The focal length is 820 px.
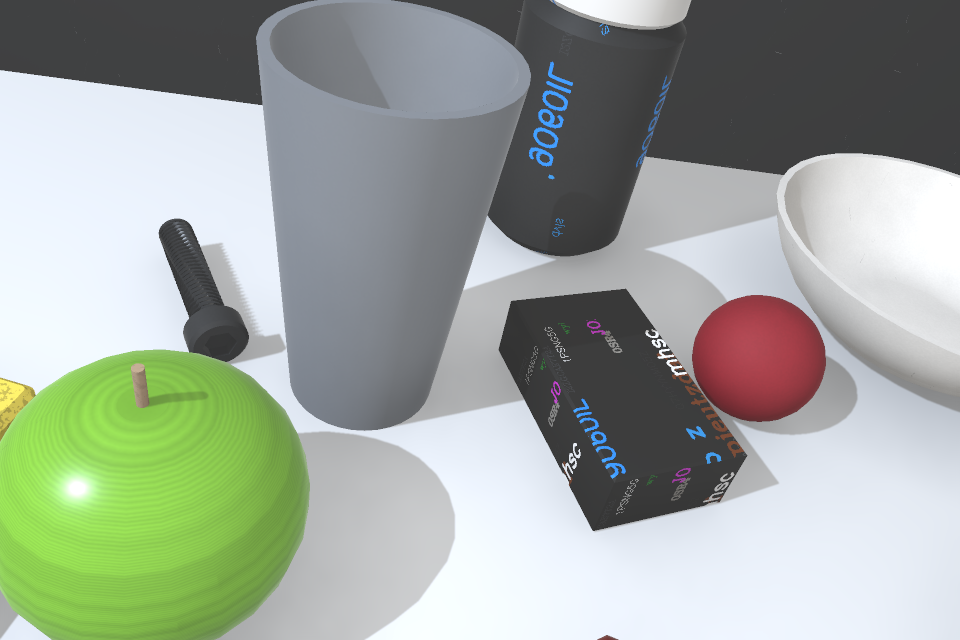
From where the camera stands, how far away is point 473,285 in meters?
0.315

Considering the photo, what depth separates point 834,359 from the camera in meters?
0.319

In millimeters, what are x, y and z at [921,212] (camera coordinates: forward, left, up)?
(372, -201, 49)

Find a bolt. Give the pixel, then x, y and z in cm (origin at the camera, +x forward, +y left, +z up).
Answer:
[201,296], at (26.3, 9.0, 0.8)

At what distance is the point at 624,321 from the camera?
27.5 centimetres

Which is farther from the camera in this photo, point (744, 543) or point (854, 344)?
point (854, 344)

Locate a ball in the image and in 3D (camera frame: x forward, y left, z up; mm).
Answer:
(759,358), at (256, -88, -12)

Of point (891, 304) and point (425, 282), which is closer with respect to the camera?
point (425, 282)

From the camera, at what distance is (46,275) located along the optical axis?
27.9cm

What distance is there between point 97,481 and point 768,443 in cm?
21.1

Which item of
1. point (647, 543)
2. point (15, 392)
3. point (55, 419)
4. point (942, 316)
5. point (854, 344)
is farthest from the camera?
point (942, 316)

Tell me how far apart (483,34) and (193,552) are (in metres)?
0.144

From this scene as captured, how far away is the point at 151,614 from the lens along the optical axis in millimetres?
158

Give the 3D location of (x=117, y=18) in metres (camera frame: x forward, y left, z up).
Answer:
(0.502, 0.222, 0.185)

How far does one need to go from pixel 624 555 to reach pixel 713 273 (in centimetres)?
15.7

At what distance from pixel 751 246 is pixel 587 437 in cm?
17.9

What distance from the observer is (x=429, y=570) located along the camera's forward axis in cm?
21.9

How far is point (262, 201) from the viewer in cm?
33.2

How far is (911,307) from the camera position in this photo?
0.349 meters
